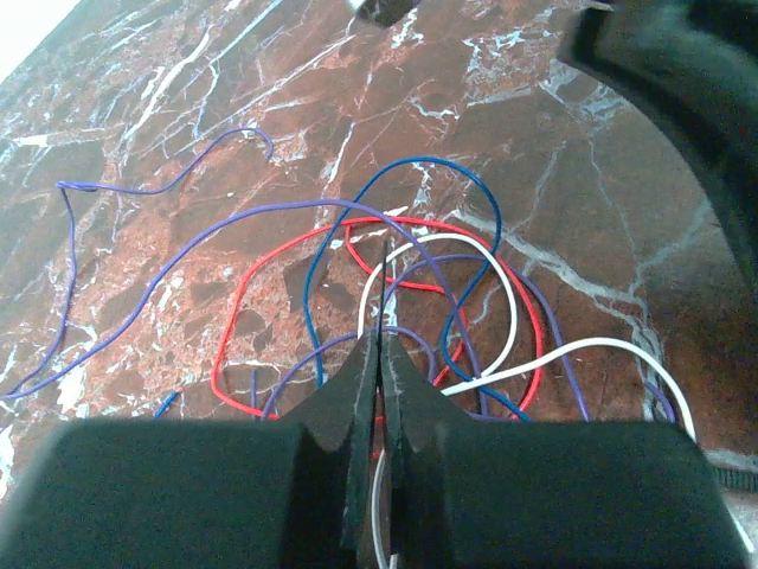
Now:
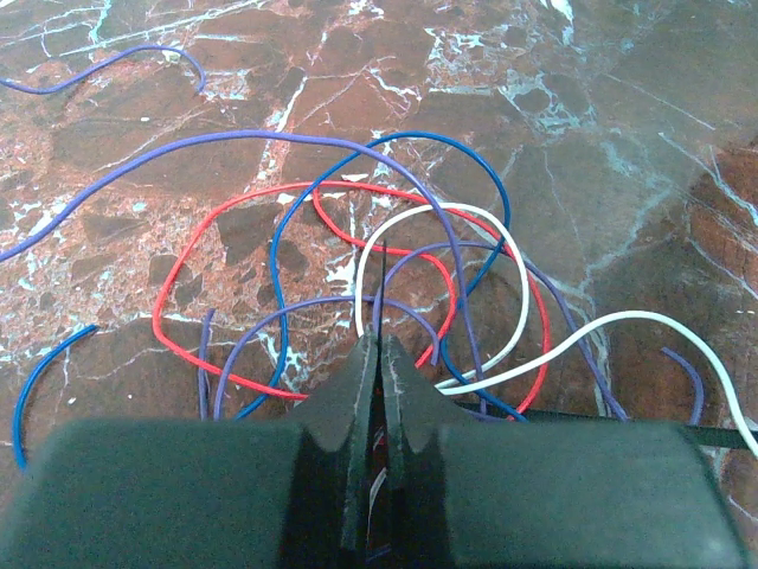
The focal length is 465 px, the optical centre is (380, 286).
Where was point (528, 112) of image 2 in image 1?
[573, 101]
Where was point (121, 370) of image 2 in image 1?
[217, 410]
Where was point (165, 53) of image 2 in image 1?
[243, 132]
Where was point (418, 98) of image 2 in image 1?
[456, 117]
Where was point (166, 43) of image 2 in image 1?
[244, 122]
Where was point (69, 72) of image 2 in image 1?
[180, 167]
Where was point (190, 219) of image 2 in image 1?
[263, 276]
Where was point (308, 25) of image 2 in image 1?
[355, 71]
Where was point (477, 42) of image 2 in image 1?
[518, 38]
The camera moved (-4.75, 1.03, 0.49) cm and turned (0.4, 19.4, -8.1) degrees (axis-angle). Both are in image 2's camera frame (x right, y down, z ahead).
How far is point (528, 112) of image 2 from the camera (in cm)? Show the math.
In image 1: (573, 101)
Lens distortion: small
Without the rotation = (573, 101) rotated by (-0.4, -19.4, 8.1) degrees = (427, 136)
Disparity in x = 427 - 528 = -101 px
Pixels from centre = 427 - 380 = 47 px
Depth = (focal length * move right - pixels from centre * move ahead) / disparity = (465 * (-4.75) - 47 * 0.49) / (-101) = (-2208.75 - 23.03) / (-101) = -2231.78 / (-101) = 22.1 cm
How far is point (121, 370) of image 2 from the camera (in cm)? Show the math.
In image 1: (217, 410)
Lens distortion: small
Without the rotation = (217, 410) rotated by (-0.4, -19.4, 8.1) degrees = (-15, 399)
Disparity in x = -15 - 121 = -136 px
Pixels from centre = -15 - 380 = -395 px
Depth = (focal length * move right - pixels from centre * move ahead) / disparity = (465 * (-4.75) - (-395) * 0.49) / (-136) = (-2208.75 - (-193.55)) / (-136) = -2015.2 / (-136) = 14.8 cm
